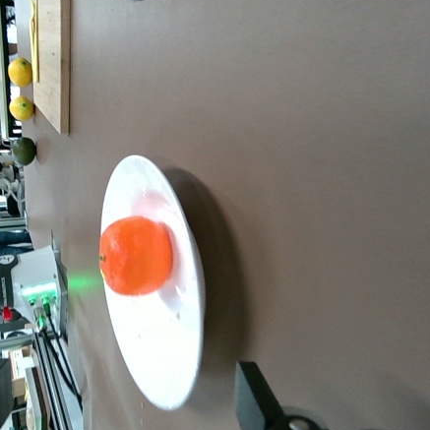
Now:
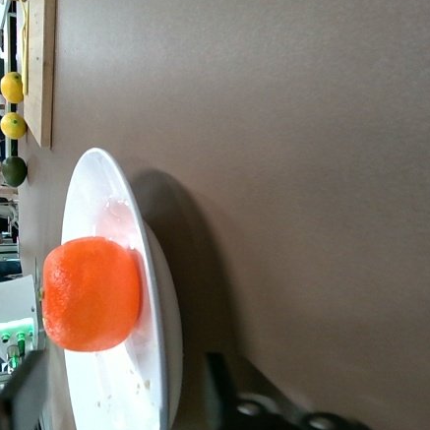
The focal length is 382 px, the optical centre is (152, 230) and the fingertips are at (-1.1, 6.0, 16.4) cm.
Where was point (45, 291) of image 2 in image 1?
[106, 256]
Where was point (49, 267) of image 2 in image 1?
[107, 239]
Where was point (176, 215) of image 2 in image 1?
[198, 203]
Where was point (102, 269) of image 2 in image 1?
[147, 239]
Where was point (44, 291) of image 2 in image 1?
[105, 256]
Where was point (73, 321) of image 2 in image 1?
[128, 275]
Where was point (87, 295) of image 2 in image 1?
[138, 257]
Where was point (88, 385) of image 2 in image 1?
[129, 322]
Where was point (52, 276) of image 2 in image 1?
[111, 245]
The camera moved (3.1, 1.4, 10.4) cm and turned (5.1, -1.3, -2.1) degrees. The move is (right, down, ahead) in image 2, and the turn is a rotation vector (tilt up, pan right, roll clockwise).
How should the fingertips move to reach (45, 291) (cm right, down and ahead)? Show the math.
In image 1: (106, 256)
Lens distortion: small
Without the rotation = (106, 256) rotated by (-5.1, 1.3, 2.1) degrees = (113, 289)
Shift in x = 113 - 45 = 68 px
Pixels from centre = 113 - 152 = -39 px
Depth = (focal length * move right - pixels from centre * move ahead) / shift = (382 * 3.1 - (-39) * 10.4) / 68 = (1184.2 - (-405.6)) / 68 = 1589.8 / 68 = 23.4 cm
Right of the camera = (x - centre x) * depth / focal length = (45 - 152) * 23.4 / 382 = -6.6 cm
Down from the camera = (y - centre y) * depth / focal length = (291 - 230) * 23.4 / 382 = 3.7 cm
Offset = (right, down, depth) - fingertips = (-6.6, 3.7, 23.4) - (-1.1, 6.0, 16.4) = (-5.5, -2.3, 7.0) cm
Between the fingers? no
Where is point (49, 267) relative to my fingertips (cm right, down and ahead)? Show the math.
In image 1: (107, 239)
Lens distortion: small
Without the rotation = (107, 239) rotated by (-5.1, 1.3, 2.1) degrees = (115, 272)
Shift in x = 115 - 49 = 66 px
Pixels from centre = 115 - 152 = -37 px
Depth = (focal length * move right - pixels from centre * move ahead) / shift = (382 * 3.1 - (-37) * 10.4) / 66 = (1184.2 - (-384.8)) / 66 = 1569 / 66 = 23.8 cm
Right of the camera = (x - centre x) * depth / focal length = (49 - 152) * 23.8 / 382 = -6.4 cm
Down from the camera = (y - centre y) * depth / focal length = (267 - 230) * 23.8 / 382 = 2.3 cm
Offset = (right, down, depth) - fingertips = (-6.4, 2.3, 23.8) - (-1.1, 6.0, 16.4) = (-5.3, -3.7, 7.4) cm
Between the fingers? no
